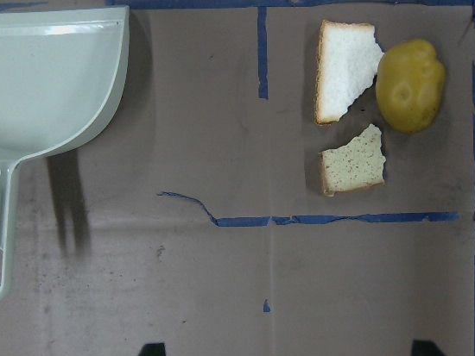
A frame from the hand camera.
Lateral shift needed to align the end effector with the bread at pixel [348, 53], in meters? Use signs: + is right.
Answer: 0.08
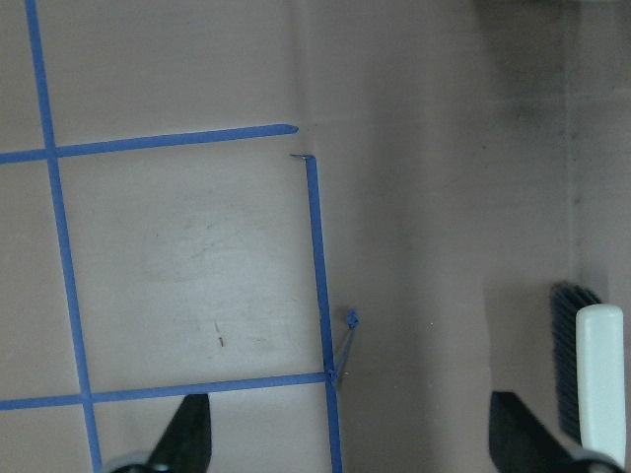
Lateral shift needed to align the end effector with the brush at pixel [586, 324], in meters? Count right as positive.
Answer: 0.21
